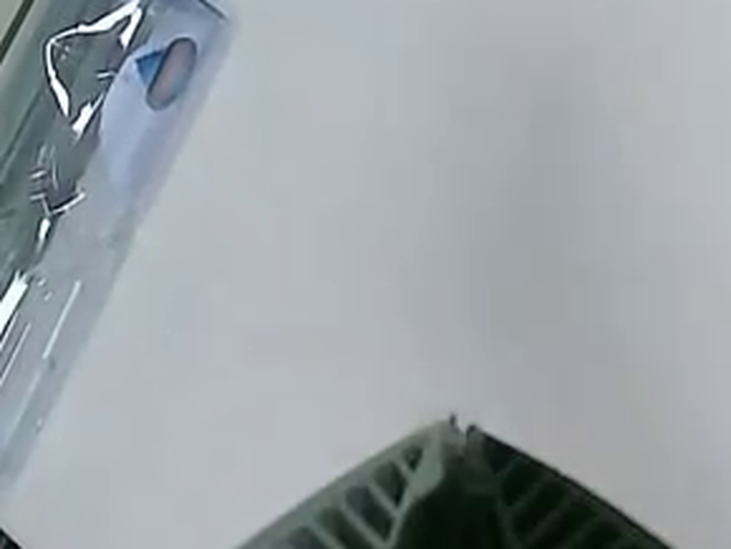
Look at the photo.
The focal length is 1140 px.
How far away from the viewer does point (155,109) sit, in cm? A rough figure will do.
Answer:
It's 47 cm away.
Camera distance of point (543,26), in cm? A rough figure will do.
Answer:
Close to 37 cm.
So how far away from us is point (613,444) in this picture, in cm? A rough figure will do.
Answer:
Depth: 32 cm.
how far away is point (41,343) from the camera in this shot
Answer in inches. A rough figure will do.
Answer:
18 in.
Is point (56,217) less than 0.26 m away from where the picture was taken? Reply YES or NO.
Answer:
NO
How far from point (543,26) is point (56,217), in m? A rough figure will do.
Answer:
Somewhere around 0.20 m.
